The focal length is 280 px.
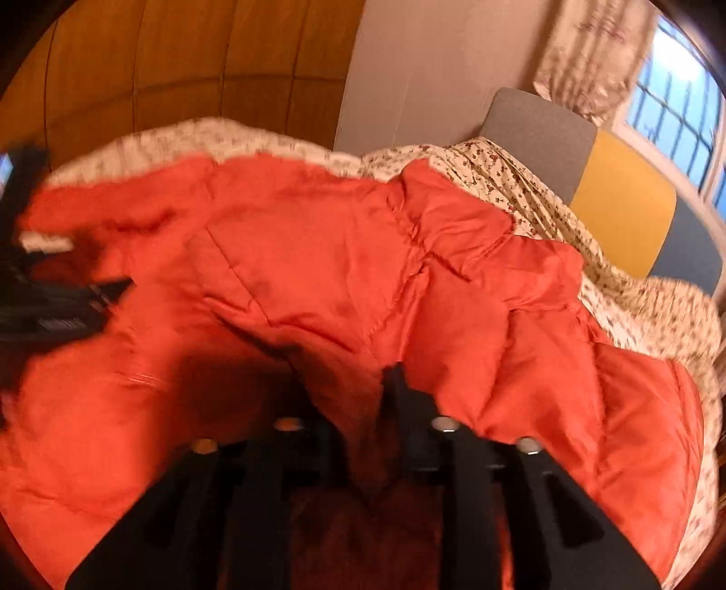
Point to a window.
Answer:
(671, 91)

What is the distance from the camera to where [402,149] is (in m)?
0.682

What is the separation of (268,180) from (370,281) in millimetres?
163

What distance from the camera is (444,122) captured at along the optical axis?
1.109 meters

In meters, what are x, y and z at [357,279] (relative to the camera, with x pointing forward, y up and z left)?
(0.172, 0.015, 0.003)

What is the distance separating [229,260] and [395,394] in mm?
118

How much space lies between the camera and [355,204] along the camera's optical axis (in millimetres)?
227

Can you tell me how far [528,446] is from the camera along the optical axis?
64 millimetres

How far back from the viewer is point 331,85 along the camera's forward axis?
124.9cm

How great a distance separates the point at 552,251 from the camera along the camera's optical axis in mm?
219

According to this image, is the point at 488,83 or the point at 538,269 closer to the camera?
the point at 538,269

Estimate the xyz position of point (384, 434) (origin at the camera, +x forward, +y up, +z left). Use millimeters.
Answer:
(100, -51, -8)

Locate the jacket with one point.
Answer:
[317, 253]

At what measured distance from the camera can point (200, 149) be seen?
40.2cm

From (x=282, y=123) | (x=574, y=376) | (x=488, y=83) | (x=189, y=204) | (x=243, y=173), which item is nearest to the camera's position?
(x=574, y=376)

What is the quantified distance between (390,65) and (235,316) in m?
1.631

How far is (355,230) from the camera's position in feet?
0.661

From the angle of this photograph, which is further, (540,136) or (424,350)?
(540,136)

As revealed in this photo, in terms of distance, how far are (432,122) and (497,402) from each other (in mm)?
1422
